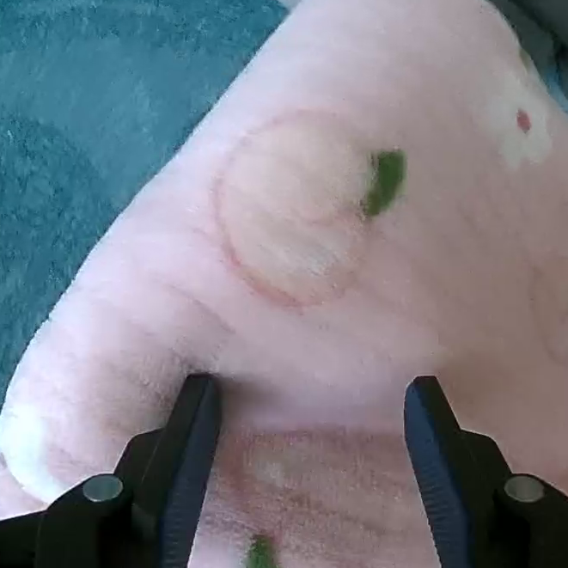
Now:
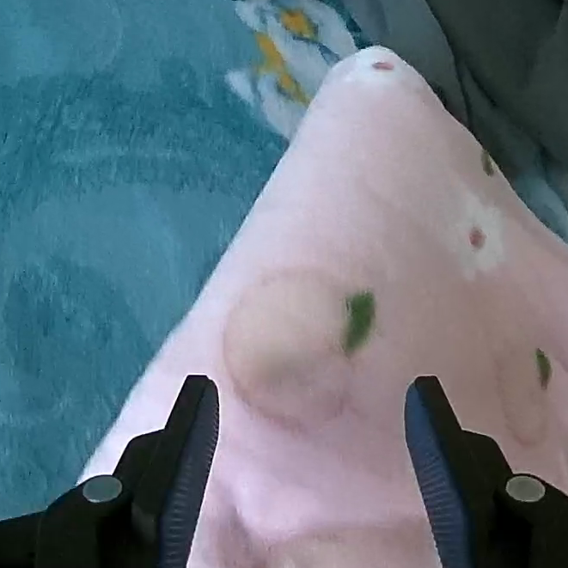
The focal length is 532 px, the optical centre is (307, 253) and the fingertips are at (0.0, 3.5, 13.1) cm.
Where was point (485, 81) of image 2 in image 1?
out of view
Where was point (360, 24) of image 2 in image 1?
out of view
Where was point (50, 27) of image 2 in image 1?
out of view
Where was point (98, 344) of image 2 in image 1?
[56, 209]
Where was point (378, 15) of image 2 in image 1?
out of view
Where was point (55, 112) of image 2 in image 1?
out of view
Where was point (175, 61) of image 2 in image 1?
out of view
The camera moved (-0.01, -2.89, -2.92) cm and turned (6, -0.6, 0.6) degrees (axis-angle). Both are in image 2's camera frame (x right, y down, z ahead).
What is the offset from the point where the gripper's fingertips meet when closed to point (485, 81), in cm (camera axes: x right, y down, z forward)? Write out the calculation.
Same point in image 1: out of view, so can't triangulate
Depth by eye ≈ 28.4 cm
Right of the camera ≈ 10.3 cm
Down from the camera ≈ -10.0 cm
From the fingertips = (right, down, depth) − fingertips = (10.3, -10.0, 28.4) − (0.0, 3.5, 13.1) = (10.3, -13.5, 15.3) cm
Between the fingers? no
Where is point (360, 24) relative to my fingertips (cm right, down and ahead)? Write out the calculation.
Same point in image 1: out of view, so can't triangulate
Depth by eye ≈ 28.5 cm
Right of the camera ≈ 3.0 cm
Down from the camera ≈ -13.2 cm
From the fingertips = (right, down, depth) − fingertips = (3.0, -13.2, 28.5) − (0.0, 3.5, 13.1) = (3.0, -16.7, 15.4) cm
Between the fingers? no
